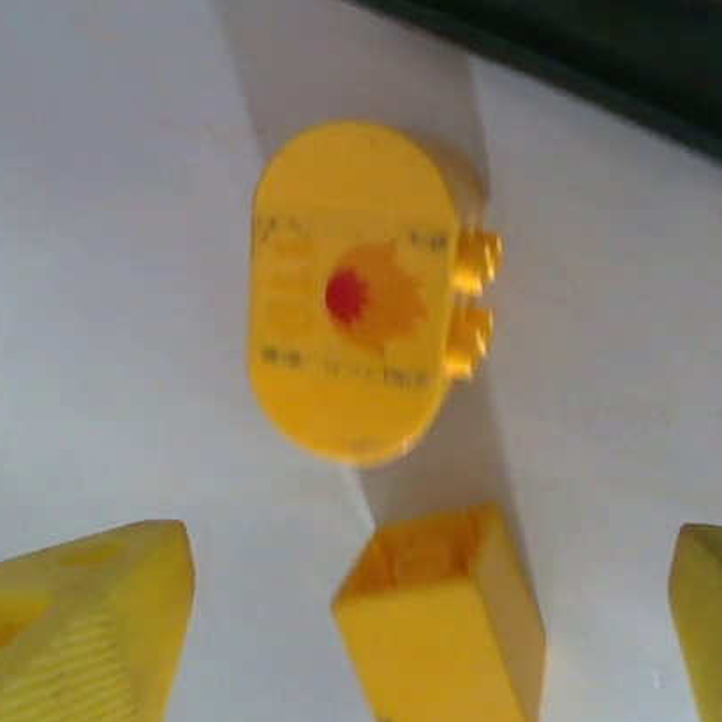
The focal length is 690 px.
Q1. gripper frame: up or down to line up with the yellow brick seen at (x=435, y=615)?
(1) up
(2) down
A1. 2

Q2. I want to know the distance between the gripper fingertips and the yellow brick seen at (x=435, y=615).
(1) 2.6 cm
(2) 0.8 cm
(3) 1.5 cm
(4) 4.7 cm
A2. 4

